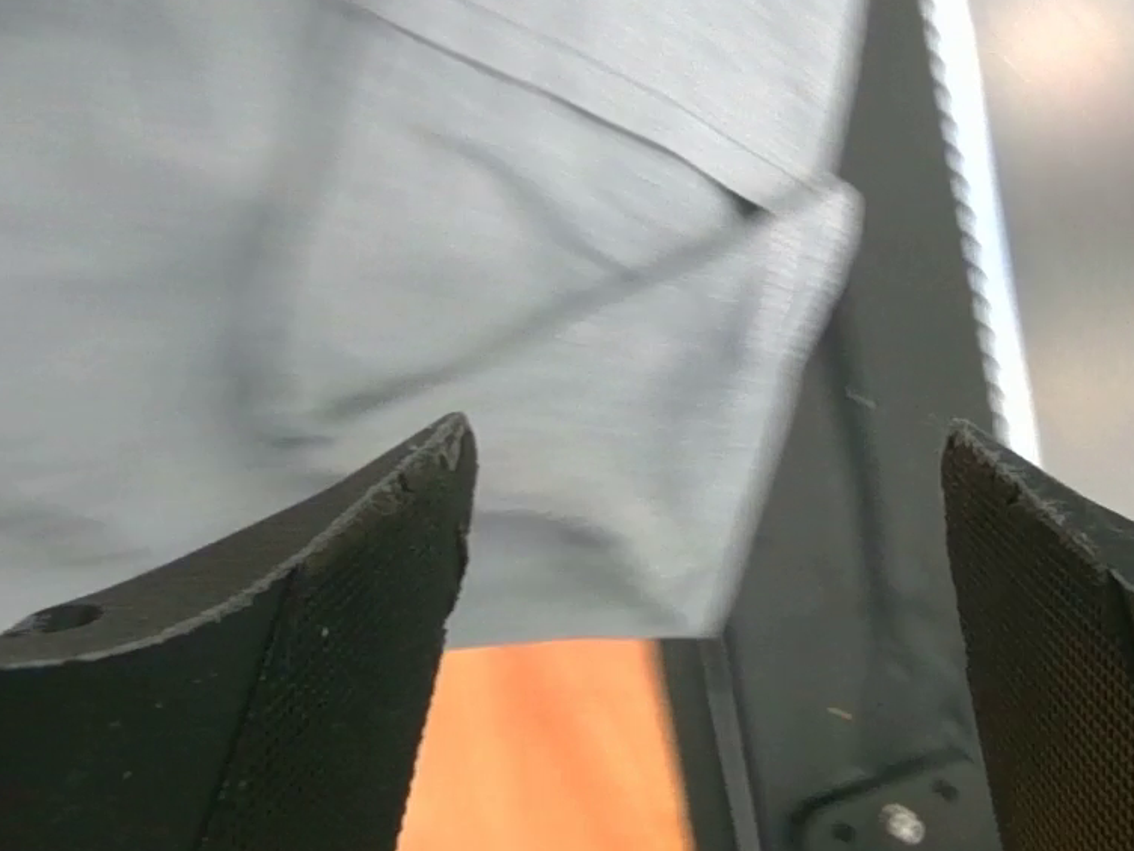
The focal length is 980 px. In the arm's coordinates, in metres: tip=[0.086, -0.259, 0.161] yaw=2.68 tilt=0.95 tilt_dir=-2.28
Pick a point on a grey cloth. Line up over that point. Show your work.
Grey cloth: at (284, 106)
Going straight down, the gripper lands at: (537, 399)
Error right in the picture ≈ -0.075 m
Error up in the picture ≈ 0.082 m
Picture right, in the arm's axes = (cos(yaw), sin(yaw)) = (cos(2.68), sin(2.68)) = (-0.895, 0.445)
Picture up, in the arm's axes = (-sin(yaw), cos(yaw)) = (-0.445, -0.895)
Move = error right × picture right + error up × picture up = -0.075 × (-0.895, 0.445) + 0.082 × (-0.445, -0.895) = (0.031, -0.107) m
New position = tip + move = (0.086, -0.259) + (0.031, -0.107) = (0.117, -0.366) m
Distance to move = √(0.031² + (-0.107)²) = 0.111 m
Already lined up (within 0.02 m)? 0.111 ≥ 0.02, so no
